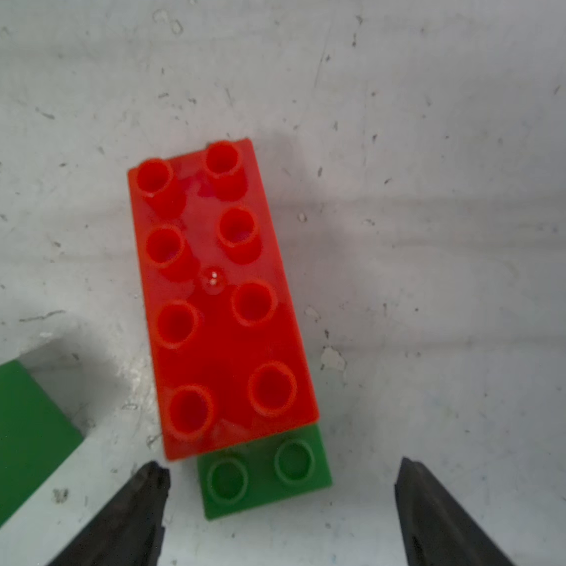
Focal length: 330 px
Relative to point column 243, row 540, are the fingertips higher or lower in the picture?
Higher.
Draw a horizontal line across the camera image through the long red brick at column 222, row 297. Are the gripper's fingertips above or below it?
Below.
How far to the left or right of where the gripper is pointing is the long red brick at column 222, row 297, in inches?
0.6 in to the left.
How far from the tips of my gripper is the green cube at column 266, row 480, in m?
0.018 m.
